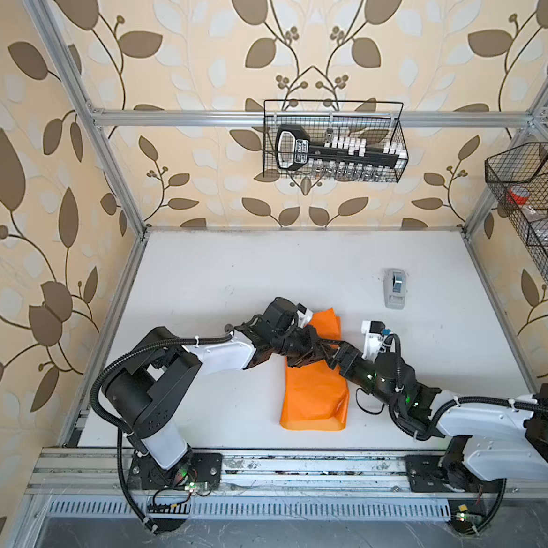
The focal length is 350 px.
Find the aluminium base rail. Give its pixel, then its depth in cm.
(47, 472), 76.7 cm
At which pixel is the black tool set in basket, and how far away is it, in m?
(294, 147), 0.849 m
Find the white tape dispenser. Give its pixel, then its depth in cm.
(394, 279), 102.6 cm
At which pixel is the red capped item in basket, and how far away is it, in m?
(519, 193), 0.888 m
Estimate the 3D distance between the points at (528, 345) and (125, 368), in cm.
104.3
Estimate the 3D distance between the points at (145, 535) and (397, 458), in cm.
55.3
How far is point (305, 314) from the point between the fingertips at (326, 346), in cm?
9.2
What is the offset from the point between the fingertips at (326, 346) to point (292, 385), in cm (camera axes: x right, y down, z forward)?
-8.1, 8.7, -1.3
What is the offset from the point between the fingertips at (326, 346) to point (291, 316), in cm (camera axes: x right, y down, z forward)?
-8.5, -8.6, -9.6
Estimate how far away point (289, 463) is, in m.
0.774
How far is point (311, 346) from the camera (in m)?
0.759
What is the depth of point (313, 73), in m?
0.855
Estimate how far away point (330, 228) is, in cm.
125.5
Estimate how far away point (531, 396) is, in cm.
49.2
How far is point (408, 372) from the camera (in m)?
0.622
